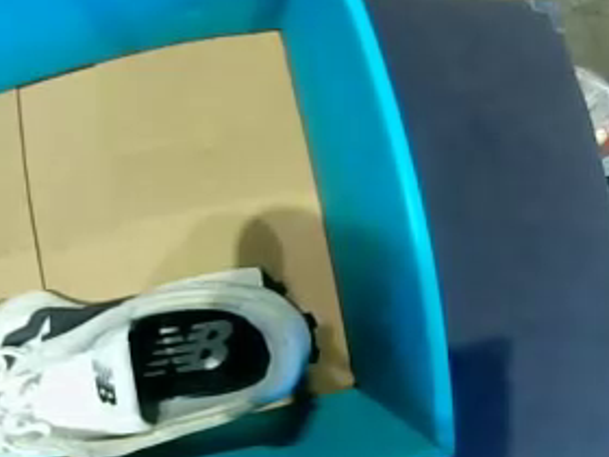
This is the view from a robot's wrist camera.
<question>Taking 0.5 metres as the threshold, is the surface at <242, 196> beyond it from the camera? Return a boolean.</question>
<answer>False</answer>
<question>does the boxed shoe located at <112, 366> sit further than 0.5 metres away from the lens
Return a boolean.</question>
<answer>False</answer>
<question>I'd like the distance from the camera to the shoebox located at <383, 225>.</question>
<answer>Around 0.233 metres</answer>
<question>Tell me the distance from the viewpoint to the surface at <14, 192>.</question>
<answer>Around 0.293 metres</answer>
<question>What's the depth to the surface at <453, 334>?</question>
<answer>Around 0.354 metres</answer>
